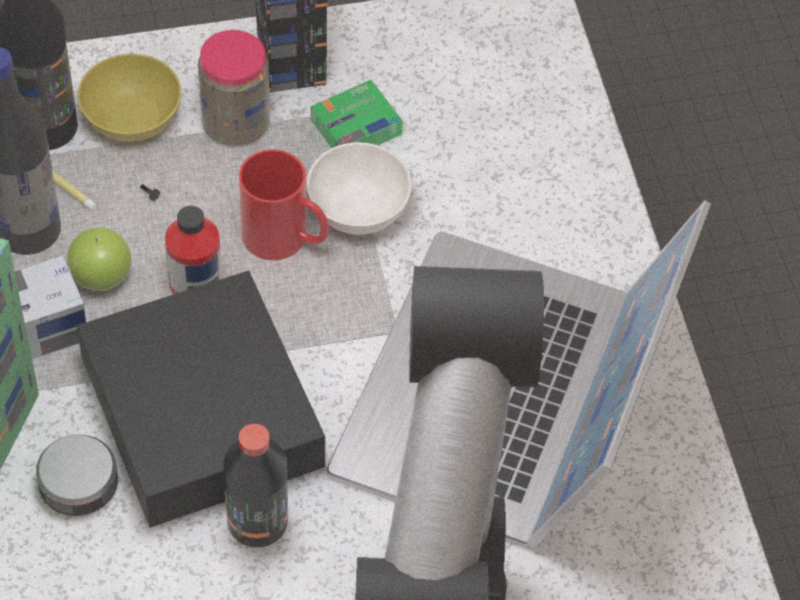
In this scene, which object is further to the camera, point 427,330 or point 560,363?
point 560,363

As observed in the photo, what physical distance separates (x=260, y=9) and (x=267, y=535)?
2.216ft

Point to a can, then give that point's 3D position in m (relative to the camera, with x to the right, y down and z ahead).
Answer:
(77, 475), at (-0.340, 0.185, 2.276)

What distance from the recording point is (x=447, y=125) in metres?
2.603

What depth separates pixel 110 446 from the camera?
2337mm

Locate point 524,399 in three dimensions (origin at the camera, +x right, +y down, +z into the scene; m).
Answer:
(0.137, 0.110, 2.374)

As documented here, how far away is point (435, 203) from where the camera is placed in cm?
253.6

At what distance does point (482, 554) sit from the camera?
82.77 inches

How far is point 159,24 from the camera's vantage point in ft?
11.426

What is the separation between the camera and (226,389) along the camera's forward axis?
2.303 meters

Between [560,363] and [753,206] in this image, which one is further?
[753,206]

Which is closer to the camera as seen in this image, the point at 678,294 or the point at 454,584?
the point at 454,584

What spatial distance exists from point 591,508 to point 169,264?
0.539 meters

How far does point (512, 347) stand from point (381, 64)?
96.2 cm

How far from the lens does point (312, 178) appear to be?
2498 mm

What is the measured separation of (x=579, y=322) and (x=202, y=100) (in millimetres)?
515

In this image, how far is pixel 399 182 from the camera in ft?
8.249

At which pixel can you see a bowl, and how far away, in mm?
(359, 187), 2538 mm

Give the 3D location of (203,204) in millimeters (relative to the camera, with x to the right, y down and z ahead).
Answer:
(-230, -112, 2522)
